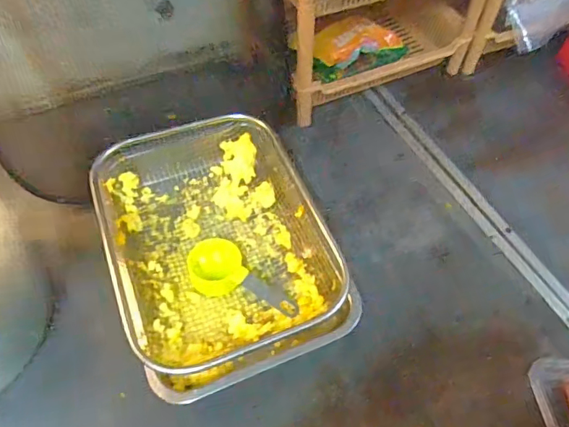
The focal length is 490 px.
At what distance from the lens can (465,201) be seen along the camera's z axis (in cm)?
59.7

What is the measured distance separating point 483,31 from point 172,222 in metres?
0.521

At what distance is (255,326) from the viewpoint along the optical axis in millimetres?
498

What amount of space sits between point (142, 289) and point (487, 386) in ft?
1.152

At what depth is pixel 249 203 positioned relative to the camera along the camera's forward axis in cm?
59.7

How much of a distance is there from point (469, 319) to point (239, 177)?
31.5cm

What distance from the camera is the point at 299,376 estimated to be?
47.4cm

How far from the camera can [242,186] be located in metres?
0.611

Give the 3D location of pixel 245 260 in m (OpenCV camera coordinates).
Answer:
(-0.043, 0.054, 0.561)

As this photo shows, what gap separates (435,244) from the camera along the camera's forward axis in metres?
0.566

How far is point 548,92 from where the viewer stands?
28.57 inches

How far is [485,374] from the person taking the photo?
1.516 ft

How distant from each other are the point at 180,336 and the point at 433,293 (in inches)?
10.59

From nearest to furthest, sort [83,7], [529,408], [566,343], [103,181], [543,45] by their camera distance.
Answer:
[529,408]
[566,343]
[103,181]
[83,7]
[543,45]

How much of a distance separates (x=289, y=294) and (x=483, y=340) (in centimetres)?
20.5

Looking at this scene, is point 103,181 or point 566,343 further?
point 103,181

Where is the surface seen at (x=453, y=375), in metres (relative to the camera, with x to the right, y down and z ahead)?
(0.163, 0.157, 0.467)

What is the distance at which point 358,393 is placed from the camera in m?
0.469

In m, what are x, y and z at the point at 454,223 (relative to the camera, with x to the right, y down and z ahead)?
(0.205, 0.012, 0.581)

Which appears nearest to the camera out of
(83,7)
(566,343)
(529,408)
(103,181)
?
(529,408)

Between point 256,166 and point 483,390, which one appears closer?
point 483,390

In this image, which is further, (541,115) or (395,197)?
(541,115)

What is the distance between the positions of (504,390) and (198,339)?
297mm
